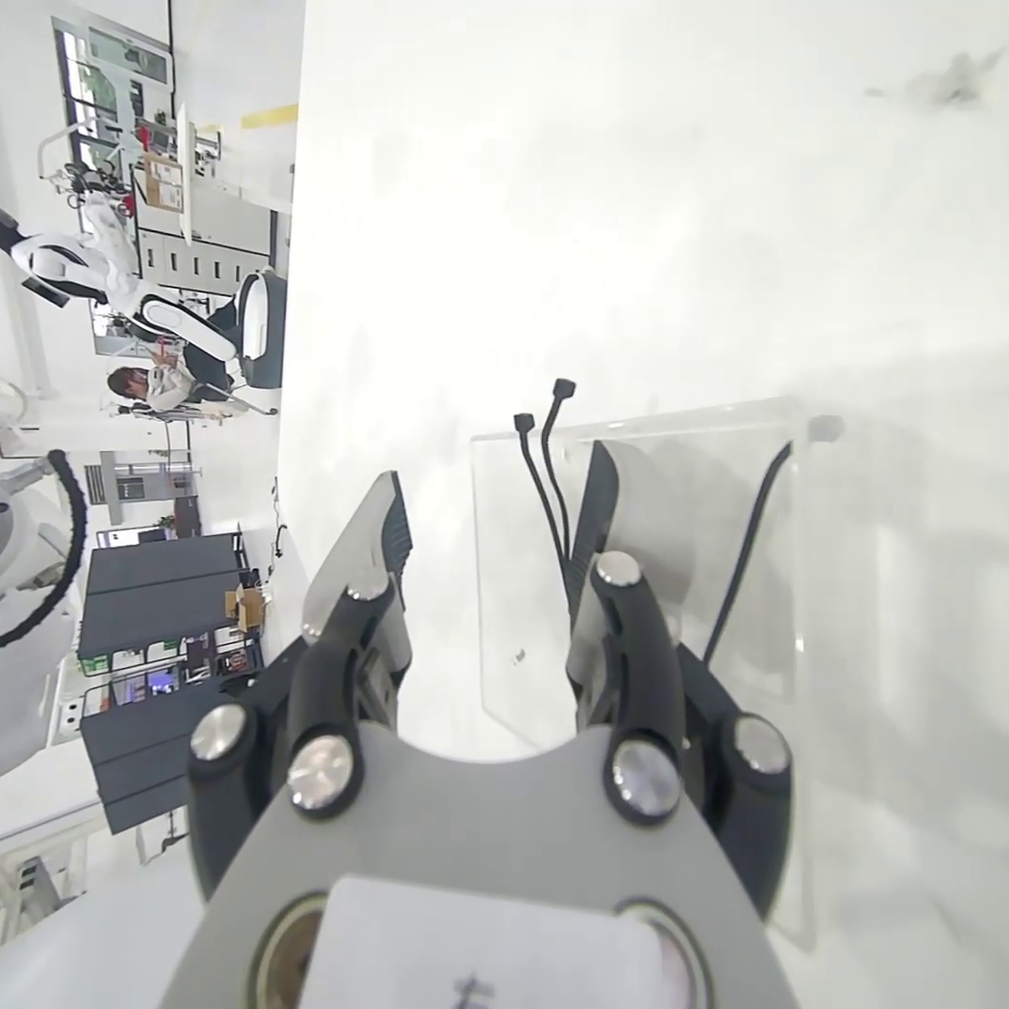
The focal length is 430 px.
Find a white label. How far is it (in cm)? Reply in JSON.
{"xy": [393, 944], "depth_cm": 4.3}
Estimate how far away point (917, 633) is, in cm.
8.8
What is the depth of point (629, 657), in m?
0.071
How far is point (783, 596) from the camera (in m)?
0.106
